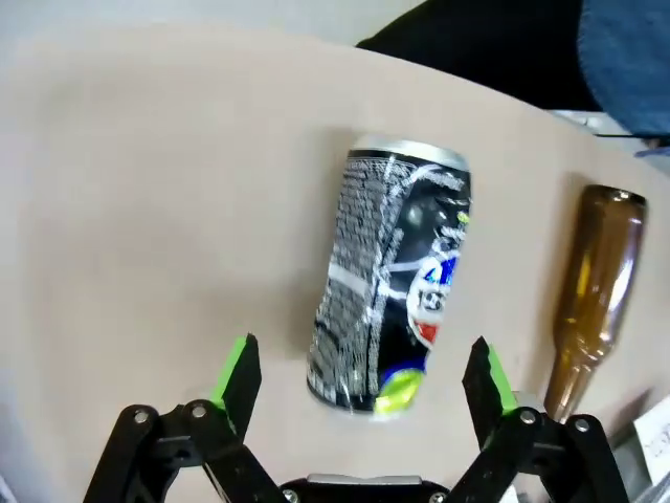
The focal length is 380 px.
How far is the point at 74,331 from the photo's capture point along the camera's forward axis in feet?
0.480

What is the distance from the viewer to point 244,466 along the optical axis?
0.078 m

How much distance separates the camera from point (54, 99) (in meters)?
0.121

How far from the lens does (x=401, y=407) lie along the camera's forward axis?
0.155 meters

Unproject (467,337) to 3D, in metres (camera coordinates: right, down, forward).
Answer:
(0.081, 0.049, 0.220)

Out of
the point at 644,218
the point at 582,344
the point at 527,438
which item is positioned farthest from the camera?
the point at 582,344

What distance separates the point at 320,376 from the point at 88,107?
0.500 ft

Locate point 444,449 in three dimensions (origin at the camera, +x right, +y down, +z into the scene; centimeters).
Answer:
(7.9, 13.8, 24.2)

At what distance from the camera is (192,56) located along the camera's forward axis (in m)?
0.138

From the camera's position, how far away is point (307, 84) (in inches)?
6.16

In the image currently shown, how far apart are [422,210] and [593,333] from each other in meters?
0.175

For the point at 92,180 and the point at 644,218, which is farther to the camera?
the point at 644,218

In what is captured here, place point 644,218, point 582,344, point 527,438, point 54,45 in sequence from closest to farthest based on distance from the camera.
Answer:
point 527,438 < point 54,45 < point 644,218 < point 582,344

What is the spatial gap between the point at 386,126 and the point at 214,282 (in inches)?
4.25

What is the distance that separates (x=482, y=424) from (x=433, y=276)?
0.194ft

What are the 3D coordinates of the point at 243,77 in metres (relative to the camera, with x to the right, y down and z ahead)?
(-0.039, -0.077, 0.147)

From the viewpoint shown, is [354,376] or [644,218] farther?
[644,218]

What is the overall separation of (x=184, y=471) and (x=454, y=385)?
17.4 centimetres

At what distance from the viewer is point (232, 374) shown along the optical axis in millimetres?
117

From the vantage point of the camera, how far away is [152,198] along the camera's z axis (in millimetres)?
147

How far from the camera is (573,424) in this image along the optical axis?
86 mm

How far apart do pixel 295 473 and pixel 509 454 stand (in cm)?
16.4
